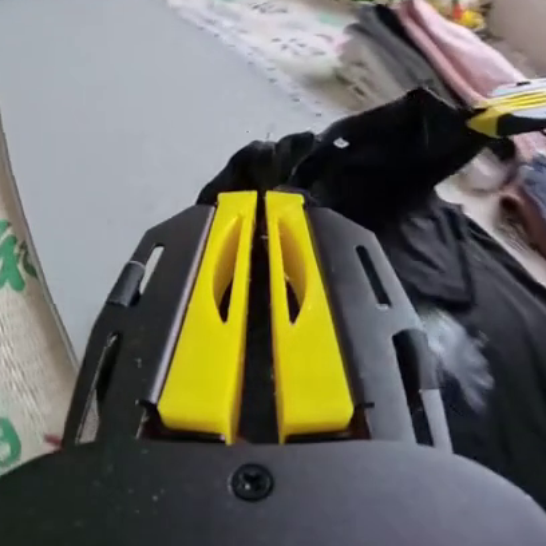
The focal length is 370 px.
Measured from the camera, is the surface at (x=242, y=134) farther than the surface at (x=142, y=178)?
Answer:
Yes
Range to the surface at (x=240, y=130)?
Answer:
Measured from the camera, the surface at (x=240, y=130) is 51.7 cm away.
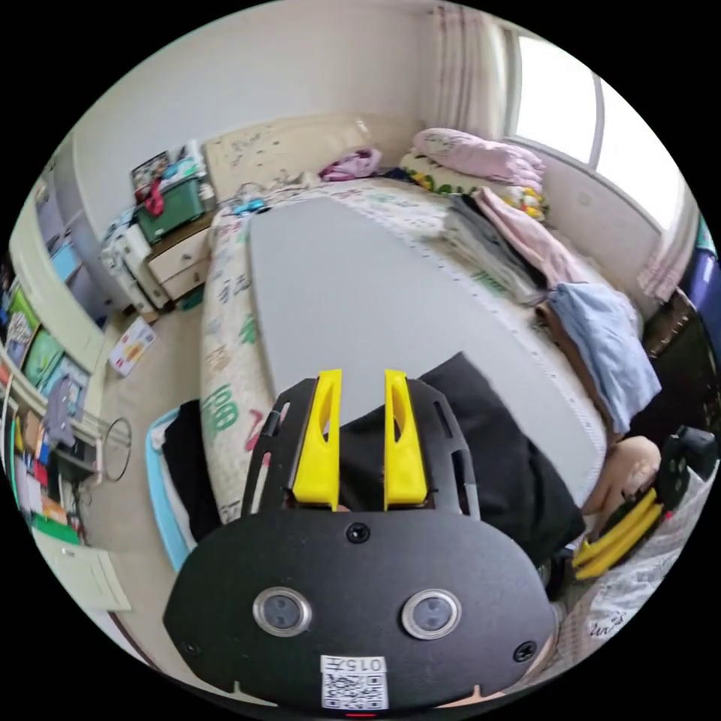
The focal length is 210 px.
Measured from the camera, is the surface at (x=414, y=467) farther than the surface at (x=516, y=412)?
Answer:
No
Range to the surface at (x=411, y=367)?
Answer:
Measured from the camera, the surface at (x=411, y=367) is 34.1 cm away.
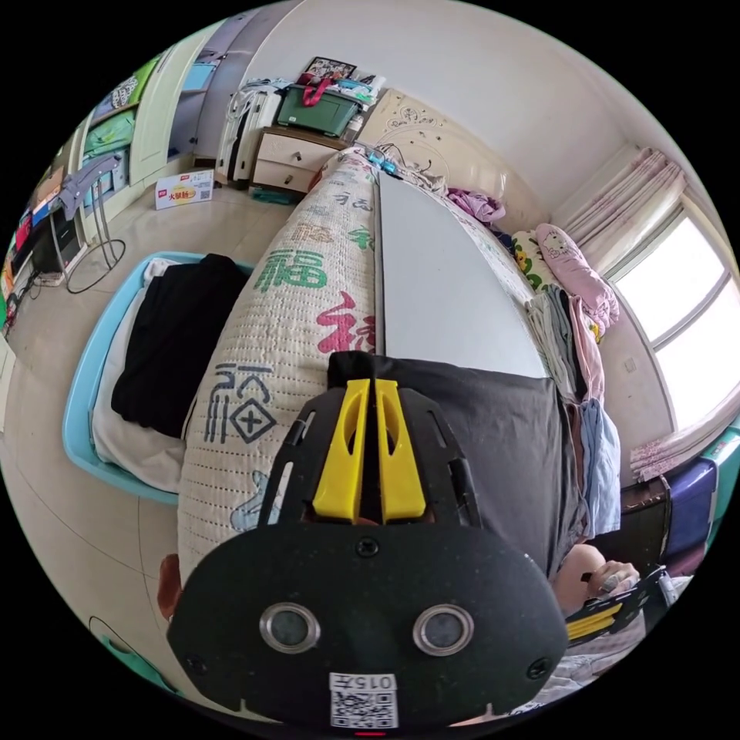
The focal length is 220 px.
Measured from the camera, is the surface at (x=534, y=259) farther than the surface at (x=227, y=533)?
Answer:
Yes
Range to the surface at (x=295, y=321)?
Answer:
Measured from the camera, the surface at (x=295, y=321) is 21.6 cm away.
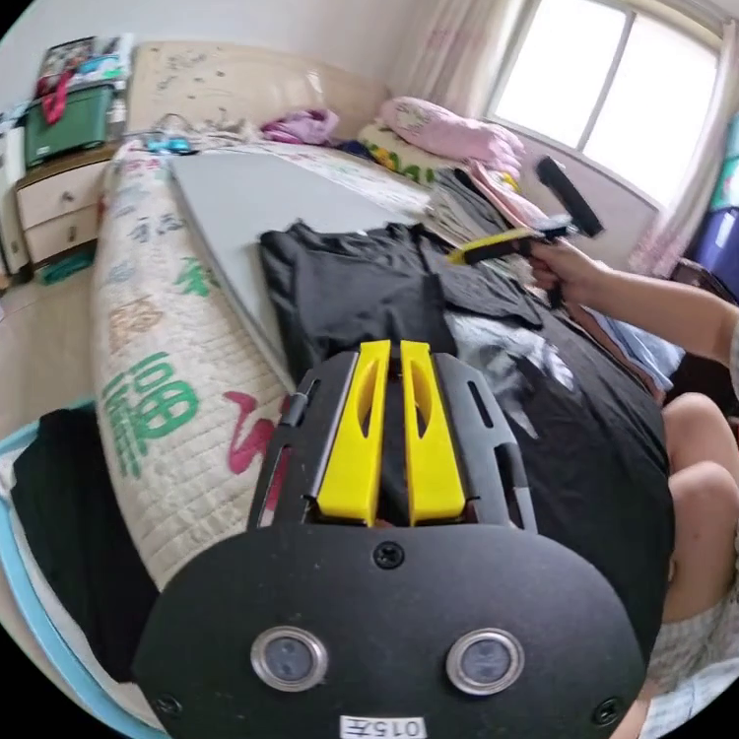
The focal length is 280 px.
Measured from the camera, is the surface at (x=576, y=140) farther than the surface at (x=330, y=175)?
Answer:
Yes
Range to the surface at (x=426, y=225)?
Answer:
Measured from the camera, the surface at (x=426, y=225) is 64.9 cm away.
